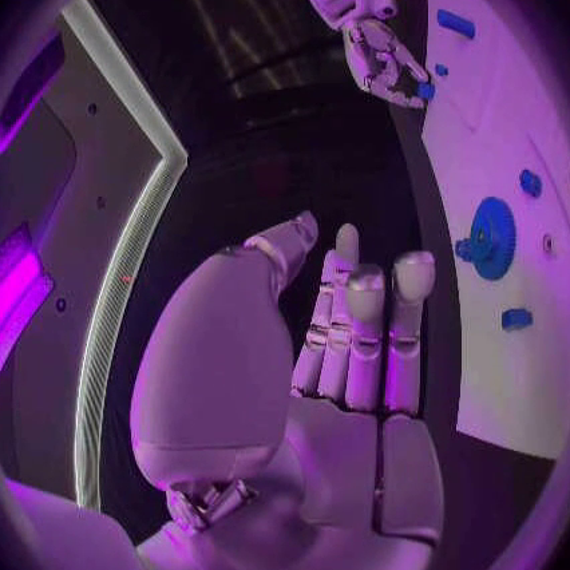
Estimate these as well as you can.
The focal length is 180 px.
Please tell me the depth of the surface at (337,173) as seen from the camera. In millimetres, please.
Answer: 849 mm
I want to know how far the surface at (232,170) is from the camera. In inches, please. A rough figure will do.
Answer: 45 in
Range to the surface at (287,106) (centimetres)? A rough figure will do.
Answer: 118 cm
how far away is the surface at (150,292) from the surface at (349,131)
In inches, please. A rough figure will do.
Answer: 59 in
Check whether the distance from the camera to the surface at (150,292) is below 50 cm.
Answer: No
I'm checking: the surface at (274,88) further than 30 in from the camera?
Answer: Yes
